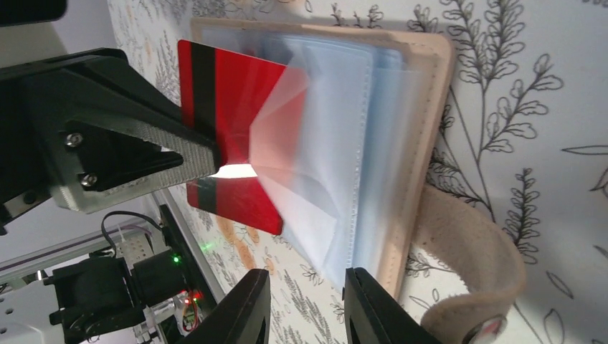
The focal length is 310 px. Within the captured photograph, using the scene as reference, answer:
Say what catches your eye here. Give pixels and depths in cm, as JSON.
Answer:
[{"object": "snap", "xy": [487, 329], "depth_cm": 7.4}]

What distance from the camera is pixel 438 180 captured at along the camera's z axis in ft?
0.29

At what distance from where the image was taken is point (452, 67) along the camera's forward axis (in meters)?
0.07

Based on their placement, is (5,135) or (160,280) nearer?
(5,135)

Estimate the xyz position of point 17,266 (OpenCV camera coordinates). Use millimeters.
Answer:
(-588, 187, 623)

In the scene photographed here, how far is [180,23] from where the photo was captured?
21.5 cm

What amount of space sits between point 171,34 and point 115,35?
262mm

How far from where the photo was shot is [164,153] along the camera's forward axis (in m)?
0.15

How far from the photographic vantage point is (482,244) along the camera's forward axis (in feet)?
0.27

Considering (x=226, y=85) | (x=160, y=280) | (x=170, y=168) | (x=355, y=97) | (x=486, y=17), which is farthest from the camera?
(x=160, y=280)

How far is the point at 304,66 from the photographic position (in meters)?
0.11

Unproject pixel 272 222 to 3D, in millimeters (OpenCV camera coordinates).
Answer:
(-16, 23, 148)

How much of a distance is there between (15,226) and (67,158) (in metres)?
0.63

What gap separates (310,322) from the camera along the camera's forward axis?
184mm

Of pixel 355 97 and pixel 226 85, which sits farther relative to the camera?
pixel 226 85

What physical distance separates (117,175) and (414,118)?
141mm

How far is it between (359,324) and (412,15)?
79 millimetres

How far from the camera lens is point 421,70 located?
8.0 centimetres
